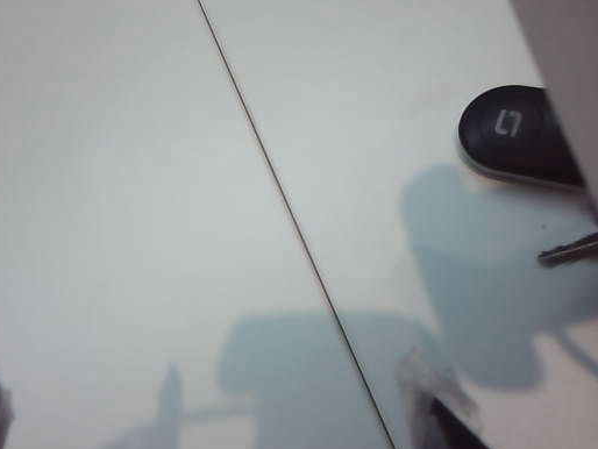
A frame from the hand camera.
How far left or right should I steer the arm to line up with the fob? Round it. right by 0.10 metres
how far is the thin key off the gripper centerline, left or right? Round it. right by 0.12 metres
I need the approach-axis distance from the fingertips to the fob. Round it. ~0.11 metres
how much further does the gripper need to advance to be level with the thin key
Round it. ~0.09 metres
